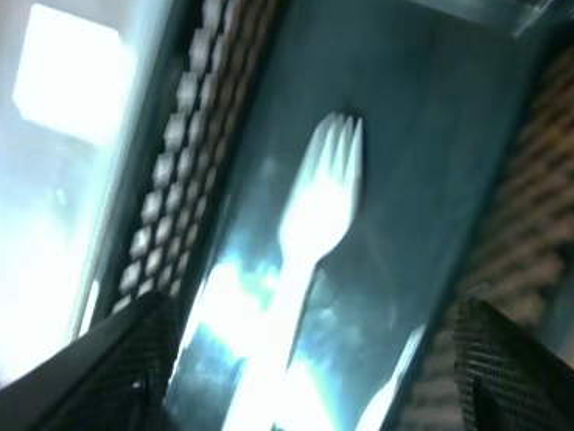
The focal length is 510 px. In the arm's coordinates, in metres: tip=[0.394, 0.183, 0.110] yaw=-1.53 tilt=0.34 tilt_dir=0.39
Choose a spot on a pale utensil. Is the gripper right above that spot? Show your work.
Pale utensil: pixel (319, 213)
Spot straight below the gripper: (347, 205)
Gap right in the image ≈ -0.011 m
Gap up in the image ≈ -0.004 m
Image right, in the arm's axes = (cos(yaw), sin(yaw)) = (cos(-1.53), sin(-1.53)) = (0.041, -0.999)
Image up, in the arm's axes = (-sin(yaw), cos(yaw)) = (0.999, 0.041)
Move = gap right × image right + gap up × image up = -0.011 × (0.041, -0.999) + (-0.004) × (0.999, 0.041) = (-0.004, 0.011) m
New position = tip + move = (0.394, 0.183) + (-0.004, 0.011) = (0.390, 0.194) m
Distance to move = √((-0.004)² + 0.011²) = 0.012 m
Lined up (within 0.02 m)? 0.012 < 0.02, so yes
